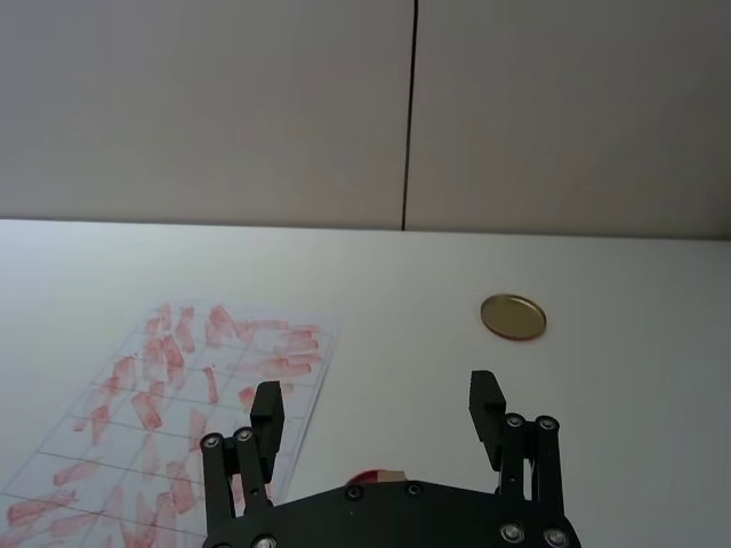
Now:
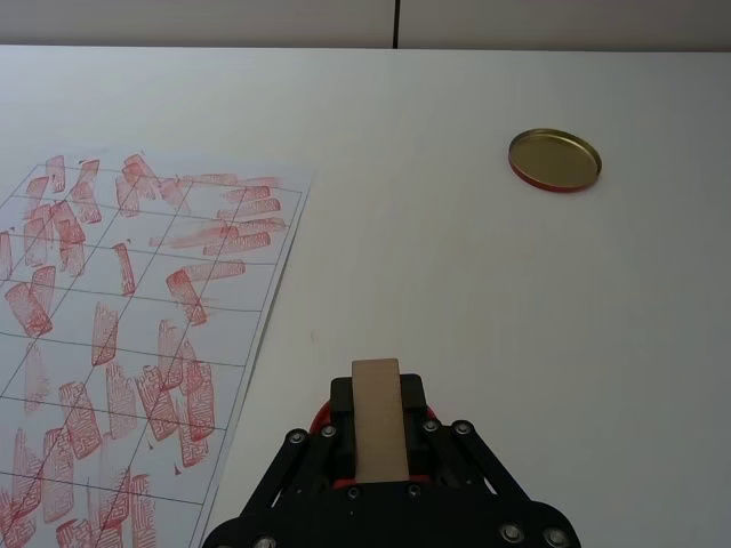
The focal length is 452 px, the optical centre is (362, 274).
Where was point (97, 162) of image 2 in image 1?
[192, 309]
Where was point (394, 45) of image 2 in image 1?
[402, 227]
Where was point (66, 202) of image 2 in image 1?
[172, 337]
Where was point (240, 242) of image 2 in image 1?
[289, 370]
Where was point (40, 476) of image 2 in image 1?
[154, 524]
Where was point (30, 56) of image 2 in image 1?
[148, 232]
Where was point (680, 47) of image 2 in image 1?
[611, 233]
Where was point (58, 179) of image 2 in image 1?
[166, 321]
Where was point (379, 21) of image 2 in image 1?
[392, 213]
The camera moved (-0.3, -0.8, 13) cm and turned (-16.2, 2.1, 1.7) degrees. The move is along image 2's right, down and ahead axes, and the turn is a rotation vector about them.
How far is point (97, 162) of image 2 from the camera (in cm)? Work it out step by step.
Same point in image 1: (192, 309)
Lens distortion: small
Corrected for the turn = (192, 309) rotated by (16.2, -2.1, -1.7) degrees = (169, 185)
Disparity in x = 169 - 97 = 72 px
Pixels from centre = 169 - 362 = -193 px
Depth = (focal length * move right - pixels from centre * move ahead) / disparity = (452 * (-0.3) - (-193) * 13) / 72 = (-135.6 - (-2509)) / 72 = 2373.4 / 72 = 33.0 cm
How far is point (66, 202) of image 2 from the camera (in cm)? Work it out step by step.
Same point in image 1: (172, 337)
Lens distortion: small
Corrected for the turn = (172, 337) rotated by (16.2, -2.1, -1.7) degrees = (152, 214)
Disparity in x = 152 - 66 = 86 px
Pixels from centre = 152 - 362 = -210 px
Depth = (focal length * move right - pixels from centre * move ahead) / disparity = (452 * (-0.3) - (-210) * 13) / 86 = (-135.6 - (-2730)) / 86 = 2594.4 / 86 = 30.2 cm
